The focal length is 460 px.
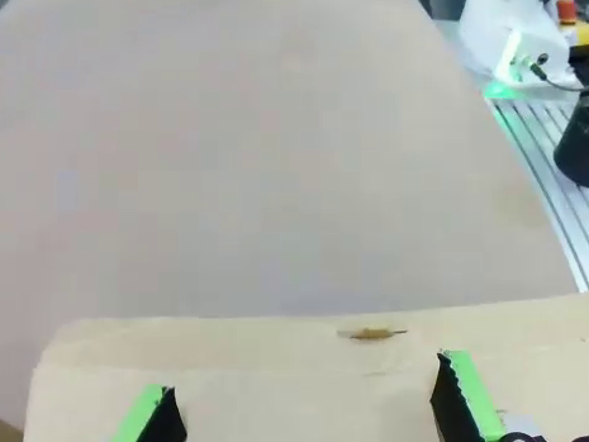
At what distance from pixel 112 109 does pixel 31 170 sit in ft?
0.29

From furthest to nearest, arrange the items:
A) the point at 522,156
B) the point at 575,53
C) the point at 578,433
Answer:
the point at 575,53
the point at 522,156
the point at 578,433

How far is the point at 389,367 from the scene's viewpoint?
14.7cm

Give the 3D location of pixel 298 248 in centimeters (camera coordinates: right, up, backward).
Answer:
(0.2, -1.7, -27.8)

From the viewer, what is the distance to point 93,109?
0.37 metres

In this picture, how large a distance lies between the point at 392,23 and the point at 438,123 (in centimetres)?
18.1

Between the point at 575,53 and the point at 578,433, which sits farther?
the point at 575,53

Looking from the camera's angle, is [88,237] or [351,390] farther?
[88,237]

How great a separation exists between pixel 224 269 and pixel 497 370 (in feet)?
0.56

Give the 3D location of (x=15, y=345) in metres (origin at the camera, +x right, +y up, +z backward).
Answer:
(-0.167, -0.072, -0.233)

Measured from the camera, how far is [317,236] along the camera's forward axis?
0.932ft

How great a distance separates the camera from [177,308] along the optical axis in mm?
252

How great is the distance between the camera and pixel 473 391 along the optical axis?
114mm

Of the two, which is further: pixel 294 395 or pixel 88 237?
pixel 88 237

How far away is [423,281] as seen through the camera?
0.863ft

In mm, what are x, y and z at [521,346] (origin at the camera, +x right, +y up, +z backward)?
(84, -44, -150)

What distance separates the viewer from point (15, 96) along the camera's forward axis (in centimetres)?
40.1

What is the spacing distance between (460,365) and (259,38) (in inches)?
15.73

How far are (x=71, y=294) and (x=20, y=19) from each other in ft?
1.66

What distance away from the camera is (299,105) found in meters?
0.37

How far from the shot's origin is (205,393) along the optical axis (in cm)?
14.1

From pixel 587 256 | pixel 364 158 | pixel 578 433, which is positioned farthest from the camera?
pixel 587 256

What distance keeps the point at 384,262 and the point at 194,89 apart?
23.0 centimetres
